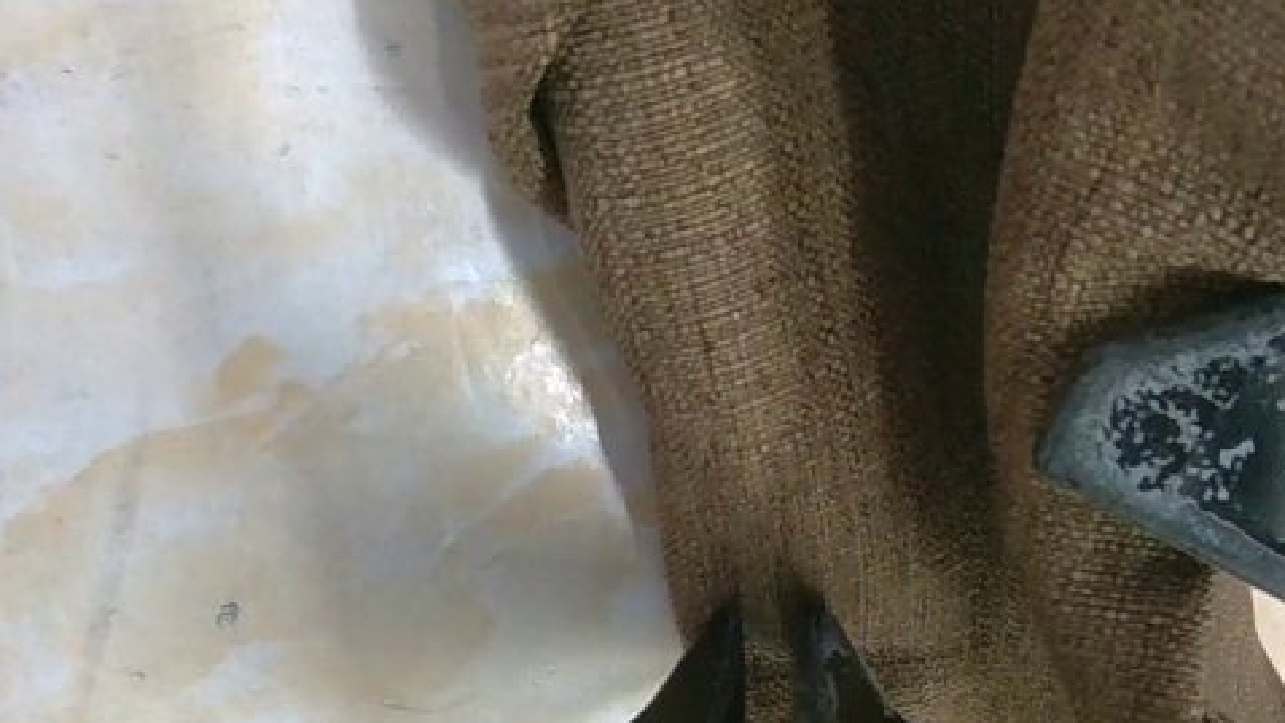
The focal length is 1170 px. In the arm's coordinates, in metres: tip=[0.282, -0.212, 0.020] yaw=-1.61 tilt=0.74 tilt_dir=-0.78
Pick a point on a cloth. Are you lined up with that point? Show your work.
Cloth: pixel (944, 103)
Where the gripper would land if lowered straight down: (769, 642)
Offset right in the image: about 0.023 m
Offset up in the image: about 0.066 m
Image right, in the arm's axes = (cos(yaw), sin(yaw)) = (cos(-1.61), sin(-1.61)) = (-0.039, -0.999)
Image up, in the arm's axes = (-sin(yaw), cos(yaw)) = (0.999, -0.039)
Move = offset right * image right + offset up * image up = 0.023 * (-0.039, -0.999) + 0.066 * (0.999, -0.039) = (0.065, -0.026) m
New position = tip + move = (0.282, -0.212) + (0.065, -0.026) = (0.347, -0.238) m
Length of the move = sqrt(0.065^2 + (-0.026)^2) = 0.070 m
Lined up (within 0.02 m)? 0.070 >= 0.02, so no
